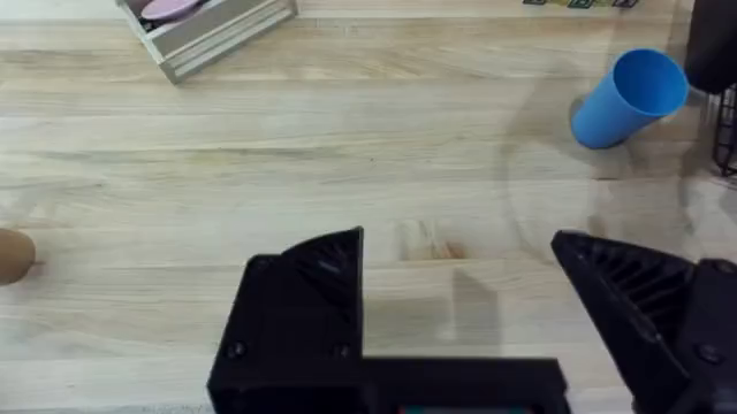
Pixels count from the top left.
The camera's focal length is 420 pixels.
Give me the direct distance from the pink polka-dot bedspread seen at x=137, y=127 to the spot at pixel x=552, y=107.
No pink polka-dot bedspread visible
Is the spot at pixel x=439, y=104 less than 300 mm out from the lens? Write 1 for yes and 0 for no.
0
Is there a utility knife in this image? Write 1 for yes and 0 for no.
0
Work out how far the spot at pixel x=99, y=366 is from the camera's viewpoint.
427 mm
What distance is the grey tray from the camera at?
527 mm
